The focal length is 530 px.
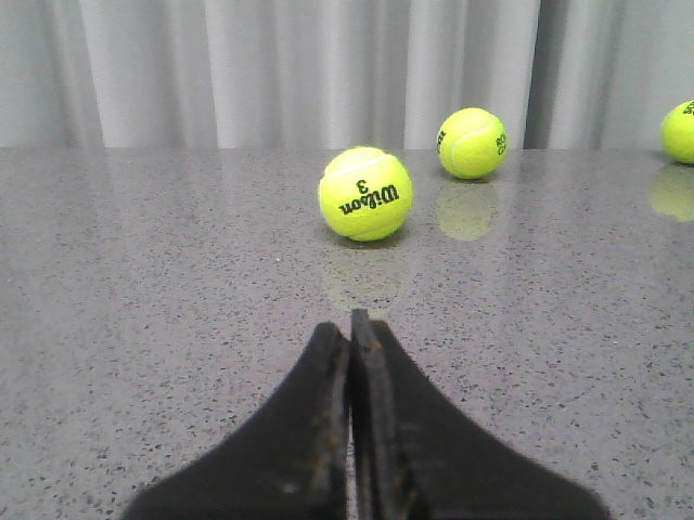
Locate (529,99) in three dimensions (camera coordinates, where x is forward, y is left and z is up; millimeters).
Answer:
(632, -214, 164)

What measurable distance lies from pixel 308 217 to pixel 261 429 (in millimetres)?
368

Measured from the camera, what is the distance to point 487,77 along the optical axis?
61.6cm

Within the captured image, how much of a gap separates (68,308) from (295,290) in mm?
128

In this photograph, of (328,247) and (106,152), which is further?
(106,152)

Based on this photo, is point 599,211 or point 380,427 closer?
point 380,427

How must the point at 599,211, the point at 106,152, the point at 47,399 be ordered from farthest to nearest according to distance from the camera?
the point at 106,152
the point at 599,211
the point at 47,399

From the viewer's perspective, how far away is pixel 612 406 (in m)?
0.228

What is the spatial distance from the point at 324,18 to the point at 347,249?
0.322 m

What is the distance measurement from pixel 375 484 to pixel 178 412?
0.173 meters

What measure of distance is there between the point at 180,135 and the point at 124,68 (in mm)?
97

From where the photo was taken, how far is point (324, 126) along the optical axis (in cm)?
63.3

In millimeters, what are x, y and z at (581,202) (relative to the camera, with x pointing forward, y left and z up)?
(466, -203, 32)

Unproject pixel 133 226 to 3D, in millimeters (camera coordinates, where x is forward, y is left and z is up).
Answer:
(419, 167, 9)

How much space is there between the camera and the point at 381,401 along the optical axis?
80mm

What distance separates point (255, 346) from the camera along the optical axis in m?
0.268

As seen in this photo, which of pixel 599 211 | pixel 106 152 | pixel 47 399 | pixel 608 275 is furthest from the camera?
pixel 106 152

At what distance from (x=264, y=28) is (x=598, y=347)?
1.619 feet

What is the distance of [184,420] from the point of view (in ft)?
0.724

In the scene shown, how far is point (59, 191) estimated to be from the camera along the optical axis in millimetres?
504

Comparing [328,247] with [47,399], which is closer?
[47,399]

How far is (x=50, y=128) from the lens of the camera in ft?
2.172

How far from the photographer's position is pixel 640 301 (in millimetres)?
308
